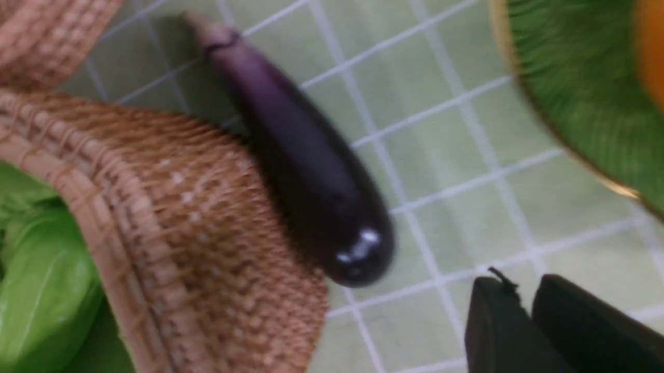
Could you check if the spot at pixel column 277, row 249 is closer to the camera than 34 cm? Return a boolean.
true
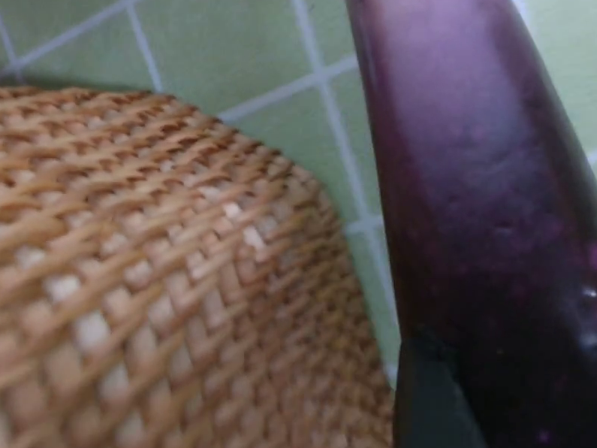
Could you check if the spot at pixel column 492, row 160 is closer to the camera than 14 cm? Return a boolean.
true
